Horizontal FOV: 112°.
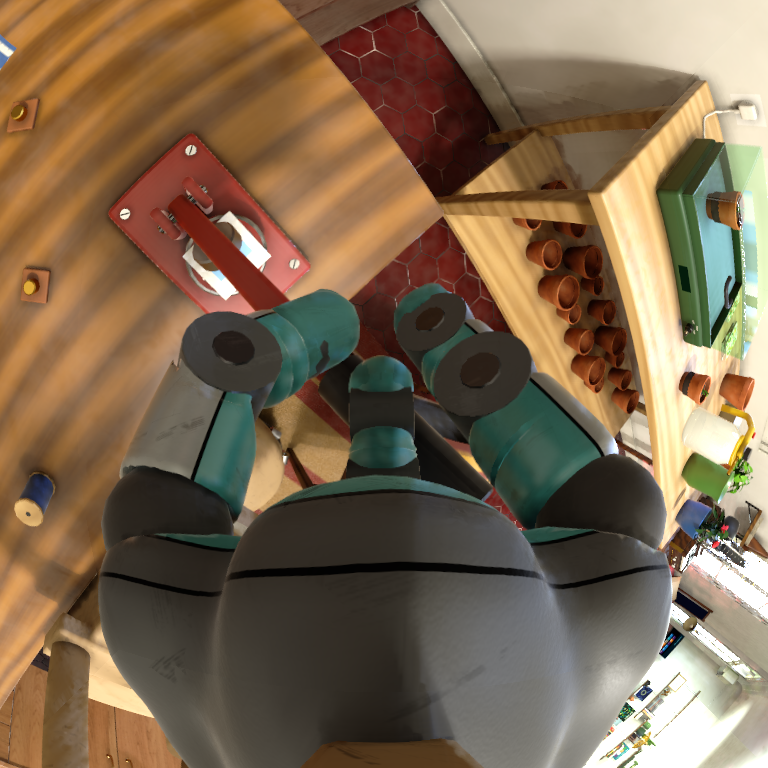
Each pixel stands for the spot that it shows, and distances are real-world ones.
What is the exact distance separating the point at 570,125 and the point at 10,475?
1.33m

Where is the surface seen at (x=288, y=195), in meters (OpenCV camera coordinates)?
(-0.087, -0.172, 0.322)

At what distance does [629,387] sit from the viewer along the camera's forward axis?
1.60 m

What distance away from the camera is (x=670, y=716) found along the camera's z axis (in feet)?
12.65

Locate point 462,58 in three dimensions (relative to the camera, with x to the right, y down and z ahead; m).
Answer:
(0.261, -1.081, 0.971)

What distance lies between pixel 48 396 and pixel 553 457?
0.42 m

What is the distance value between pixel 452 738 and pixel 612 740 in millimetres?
8836

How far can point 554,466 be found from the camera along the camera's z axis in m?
0.06

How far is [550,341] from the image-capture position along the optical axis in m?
1.24

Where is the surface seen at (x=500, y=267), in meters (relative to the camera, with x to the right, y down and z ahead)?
(0.330, -0.330, 1.045)

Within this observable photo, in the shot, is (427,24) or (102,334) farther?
(427,24)

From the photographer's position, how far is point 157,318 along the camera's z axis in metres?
0.31

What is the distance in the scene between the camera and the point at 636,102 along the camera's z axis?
67.9 cm

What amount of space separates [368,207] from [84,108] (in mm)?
294

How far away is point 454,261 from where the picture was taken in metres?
1.28

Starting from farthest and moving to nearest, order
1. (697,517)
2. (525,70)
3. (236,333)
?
1. (697,517)
2. (525,70)
3. (236,333)

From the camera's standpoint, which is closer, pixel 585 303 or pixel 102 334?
pixel 102 334

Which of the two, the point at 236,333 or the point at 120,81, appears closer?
the point at 236,333

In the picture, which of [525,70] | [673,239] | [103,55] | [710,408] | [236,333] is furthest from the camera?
[710,408]

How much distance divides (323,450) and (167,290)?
1075 mm

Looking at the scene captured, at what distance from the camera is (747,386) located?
32.14 inches

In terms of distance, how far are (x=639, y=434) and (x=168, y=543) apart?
8.501 feet

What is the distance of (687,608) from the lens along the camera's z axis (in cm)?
331.1
